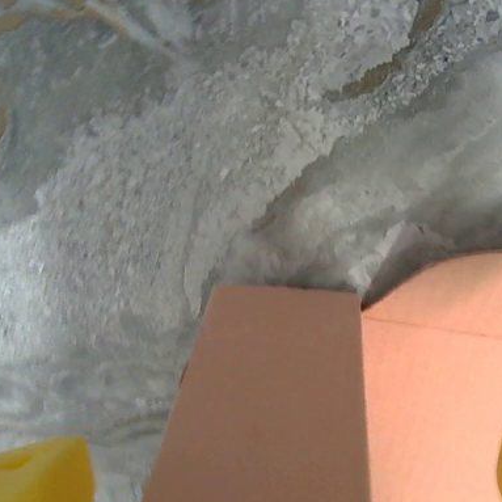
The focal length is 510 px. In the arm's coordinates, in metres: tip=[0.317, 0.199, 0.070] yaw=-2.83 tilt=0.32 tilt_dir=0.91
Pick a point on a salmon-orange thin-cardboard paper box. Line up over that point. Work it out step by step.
Salmon-orange thin-cardboard paper box: pixel (279, 477)
Going straight down, the gripper lands at: (294, 456)
Error right in the image ≈ -0.002 m
Error up in the image ≈ -0.004 m
Image right, in the arm's axes = (cos(yaw), sin(yaw)) = (cos(-2.83), sin(-2.83)) = (-0.952, -0.307)
Image up, in the arm's axes = (-sin(yaw), cos(yaw)) = (0.307, -0.952)
Move = error right × image right + error up × image up = -0.002 × (-0.952, -0.307) + (-0.004) × (0.307, -0.952) = (0.001, 0.004) m
New position = tip + move = (0.317, 0.199) + (0.001, 0.004) = (0.318, 0.203) m
Distance to move = √(0.001² + 0.004²) = 0.004 m
Already lined up (within 0.02 m)? 0.004 < 0.02, so yes
